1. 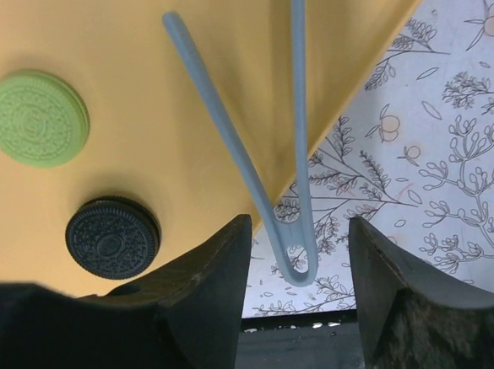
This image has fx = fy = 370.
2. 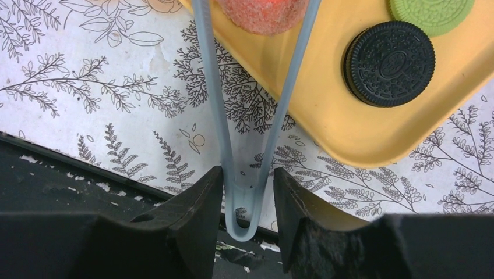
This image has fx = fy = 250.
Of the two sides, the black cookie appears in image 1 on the left.
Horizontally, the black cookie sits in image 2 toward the right.
